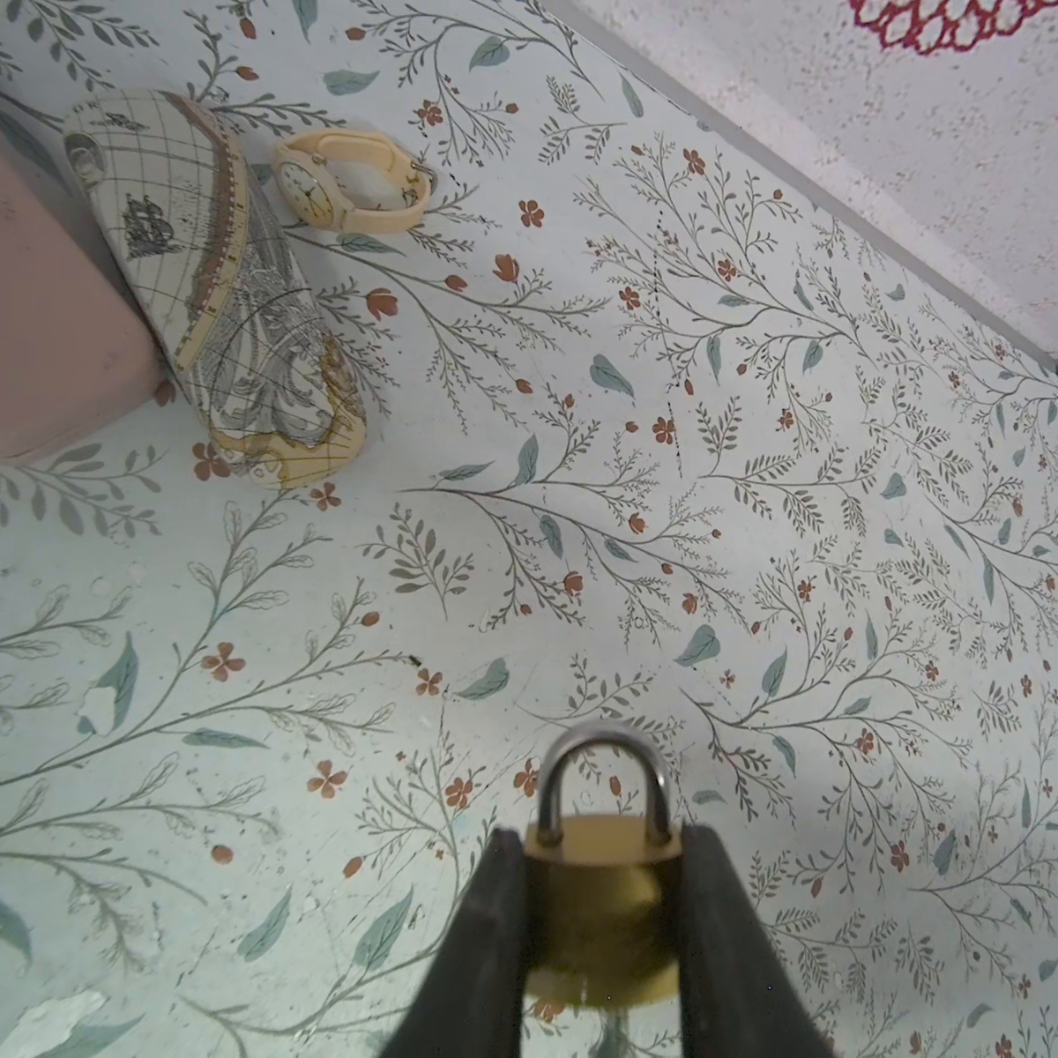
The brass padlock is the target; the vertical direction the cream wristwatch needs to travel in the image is down.
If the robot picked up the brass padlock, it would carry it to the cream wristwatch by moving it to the left in the frame.
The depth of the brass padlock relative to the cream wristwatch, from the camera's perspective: closer.
